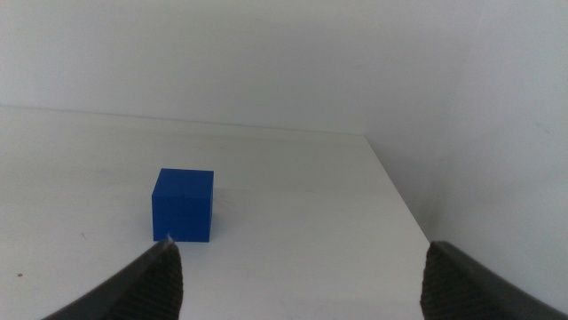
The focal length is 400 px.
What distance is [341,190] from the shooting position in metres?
0.509

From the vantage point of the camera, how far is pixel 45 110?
0.626m

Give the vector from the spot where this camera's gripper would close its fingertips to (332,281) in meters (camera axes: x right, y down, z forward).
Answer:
(0.041, 0.074, 0.238)

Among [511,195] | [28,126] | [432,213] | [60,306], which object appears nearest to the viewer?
[60,306]

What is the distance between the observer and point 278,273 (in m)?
0.358

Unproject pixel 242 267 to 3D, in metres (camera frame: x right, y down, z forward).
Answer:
(-0.032, 0.094, 0.360)

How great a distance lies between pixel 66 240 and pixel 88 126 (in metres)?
0.275

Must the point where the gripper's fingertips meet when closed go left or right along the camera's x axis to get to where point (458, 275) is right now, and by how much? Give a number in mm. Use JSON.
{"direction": "right", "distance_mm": 36}

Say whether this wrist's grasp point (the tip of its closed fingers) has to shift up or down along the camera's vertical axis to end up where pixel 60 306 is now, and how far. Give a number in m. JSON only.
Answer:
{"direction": "down", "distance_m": 0.074}

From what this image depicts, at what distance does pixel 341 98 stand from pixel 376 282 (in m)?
0.346

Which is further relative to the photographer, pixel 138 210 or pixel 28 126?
pixel 28 126

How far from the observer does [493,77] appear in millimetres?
552

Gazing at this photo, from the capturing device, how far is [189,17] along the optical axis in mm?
576

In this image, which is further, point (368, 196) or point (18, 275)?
point (368, 196)

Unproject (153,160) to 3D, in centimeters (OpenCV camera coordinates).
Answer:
(-16.2, -0.2, 52.0)

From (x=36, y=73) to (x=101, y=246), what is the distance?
15.10 inches

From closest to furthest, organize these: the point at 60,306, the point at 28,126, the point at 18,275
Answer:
the point at 60,306, the point at 18,275, the point at 28,126

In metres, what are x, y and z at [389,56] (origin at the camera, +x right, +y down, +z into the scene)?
(0.169, -0.161, 0.613)

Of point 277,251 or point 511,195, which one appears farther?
point 511,195

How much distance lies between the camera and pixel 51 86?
2.026 ft

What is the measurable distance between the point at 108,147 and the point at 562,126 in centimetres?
54.3

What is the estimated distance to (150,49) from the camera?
1.952ft

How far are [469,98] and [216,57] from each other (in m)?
0.385

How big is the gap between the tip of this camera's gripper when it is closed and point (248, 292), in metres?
0.229

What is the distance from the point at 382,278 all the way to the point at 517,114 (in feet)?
0.956

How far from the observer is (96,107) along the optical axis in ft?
2.081

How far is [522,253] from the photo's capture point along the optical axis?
473 mm
